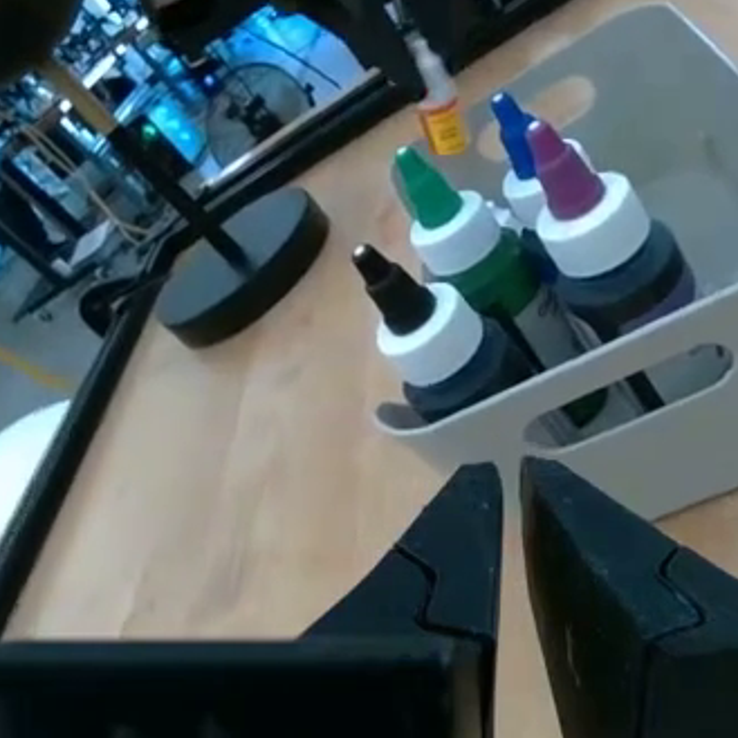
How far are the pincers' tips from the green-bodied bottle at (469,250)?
Around 14 centimetres, I'd say.
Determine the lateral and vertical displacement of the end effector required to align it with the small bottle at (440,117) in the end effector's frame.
The gripper should go 1 centimetre left and 4 centimetres up.
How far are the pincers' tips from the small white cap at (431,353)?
Around 9 centimetres, I'd say.
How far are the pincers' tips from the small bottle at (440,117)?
Around 22 centimetres, I'd say.
